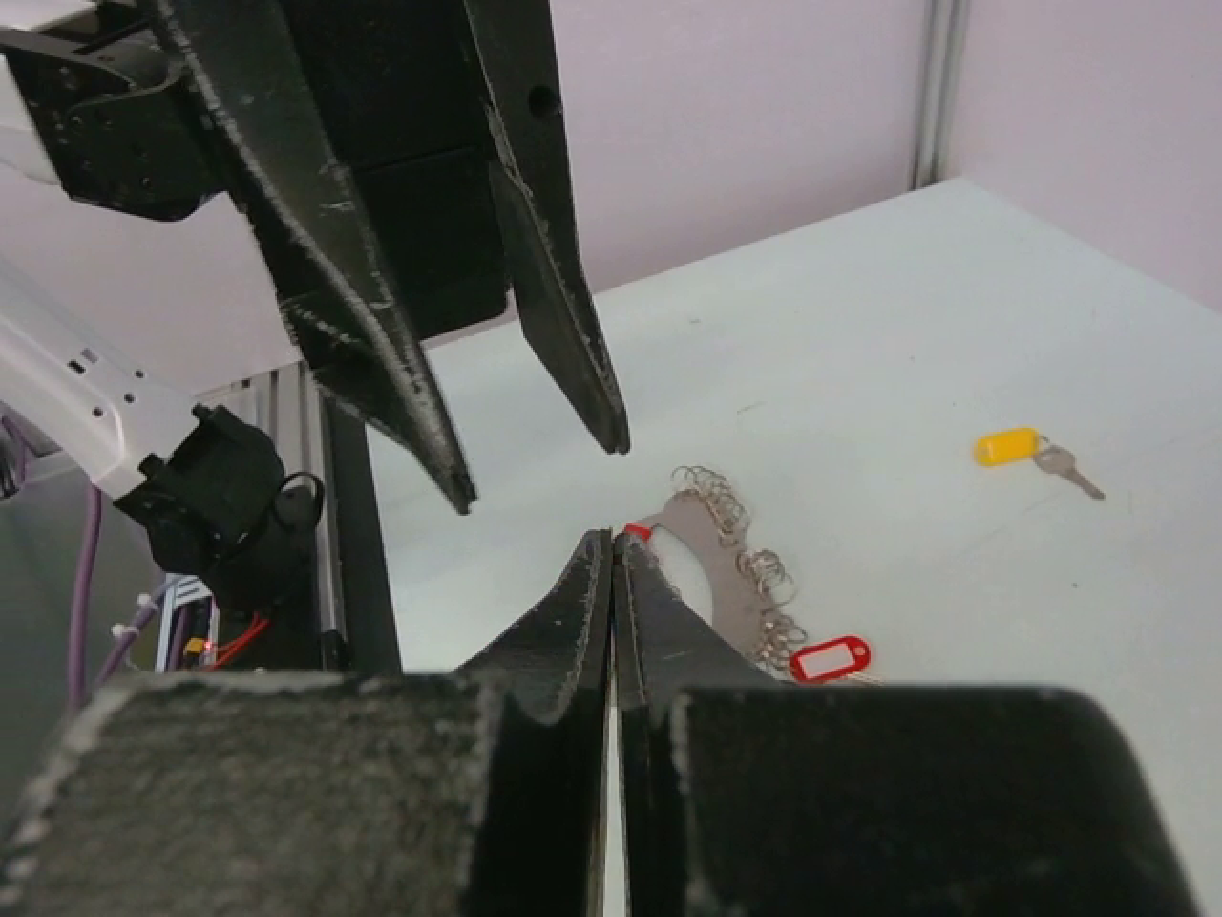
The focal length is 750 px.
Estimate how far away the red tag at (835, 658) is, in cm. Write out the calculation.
Actual size ≈ 5.0 cm
Edge pixels: (791, 673), (869, 647)
Apparent size = √((869 − 791)² + (673 − 647)²) = 82 px
Depth = focal length × actual size ÷ apparent size = 750 × 5.0 ÷ 82 = 45.7 cm
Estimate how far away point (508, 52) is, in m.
0.167
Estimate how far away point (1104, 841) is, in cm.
3.0
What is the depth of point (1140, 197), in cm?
63.4
